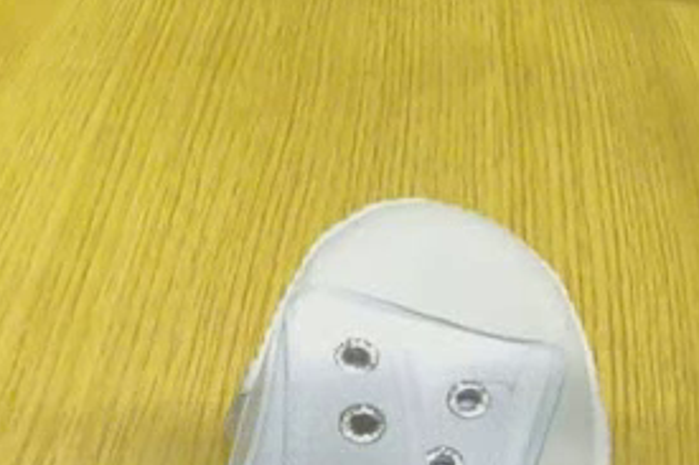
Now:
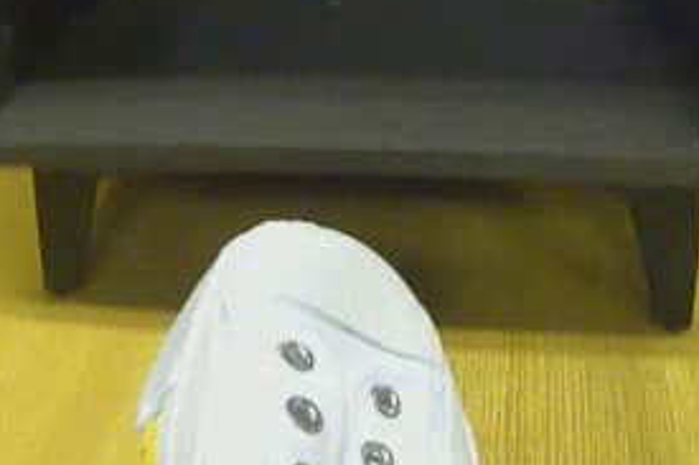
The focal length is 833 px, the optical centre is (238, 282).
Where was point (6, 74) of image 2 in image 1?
out of view
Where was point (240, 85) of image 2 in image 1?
out of view
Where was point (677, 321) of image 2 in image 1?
out of view
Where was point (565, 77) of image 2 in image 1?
out of view
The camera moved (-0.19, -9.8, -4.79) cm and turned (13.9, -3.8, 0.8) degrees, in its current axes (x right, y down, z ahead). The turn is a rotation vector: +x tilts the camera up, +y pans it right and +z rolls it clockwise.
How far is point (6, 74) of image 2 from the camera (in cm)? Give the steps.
Same point in image 1: out of view, so can't triangulate
Depth by eye ≈ 37.7 cm
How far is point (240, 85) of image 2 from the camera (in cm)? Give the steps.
Same point in image 1: out of view, so can't triangulate
Depth by eye ≈ 36.3 cm
